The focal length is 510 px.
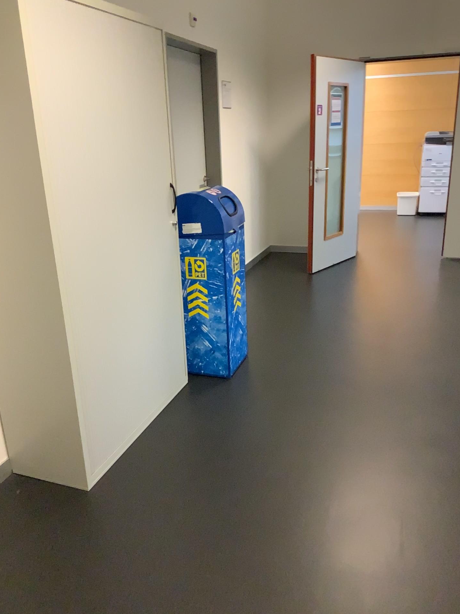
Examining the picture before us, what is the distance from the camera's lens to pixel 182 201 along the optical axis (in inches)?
107

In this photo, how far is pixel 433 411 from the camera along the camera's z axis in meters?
2.62

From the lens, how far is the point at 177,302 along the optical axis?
2.83m

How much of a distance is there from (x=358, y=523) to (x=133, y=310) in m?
1.30

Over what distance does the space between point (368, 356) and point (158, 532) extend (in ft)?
6.14

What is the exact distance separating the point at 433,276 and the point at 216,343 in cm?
277

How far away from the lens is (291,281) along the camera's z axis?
16.1ft

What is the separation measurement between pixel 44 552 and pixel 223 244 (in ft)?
5.81

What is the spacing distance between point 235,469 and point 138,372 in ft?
2.13

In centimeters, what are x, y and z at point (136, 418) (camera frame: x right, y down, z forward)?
(-45, 54, 249)

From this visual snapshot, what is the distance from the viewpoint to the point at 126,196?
7.30 ft

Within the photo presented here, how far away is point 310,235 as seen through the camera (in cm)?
498

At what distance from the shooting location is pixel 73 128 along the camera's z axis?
6.05ft

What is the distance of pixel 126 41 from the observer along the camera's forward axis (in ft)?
6.95

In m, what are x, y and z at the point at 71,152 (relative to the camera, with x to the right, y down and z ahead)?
(-0.57, -0.56, 1.85)

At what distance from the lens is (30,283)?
190 centimetres

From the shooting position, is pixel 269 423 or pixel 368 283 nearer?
pixel 269 423

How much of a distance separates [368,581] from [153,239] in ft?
5.51

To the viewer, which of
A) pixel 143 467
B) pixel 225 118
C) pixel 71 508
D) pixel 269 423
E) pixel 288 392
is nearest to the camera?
pixel 71 508

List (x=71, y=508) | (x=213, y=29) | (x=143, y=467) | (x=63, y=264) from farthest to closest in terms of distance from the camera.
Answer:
(x=213, y=29)
(x=143, y=467)
(x=71, y=508)
(x=63, y=264)

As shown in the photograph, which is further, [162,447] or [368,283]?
[368,283]

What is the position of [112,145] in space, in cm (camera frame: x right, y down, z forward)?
(-48, -66, 209)

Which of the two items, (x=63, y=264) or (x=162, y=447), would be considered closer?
(x=63, y=264)
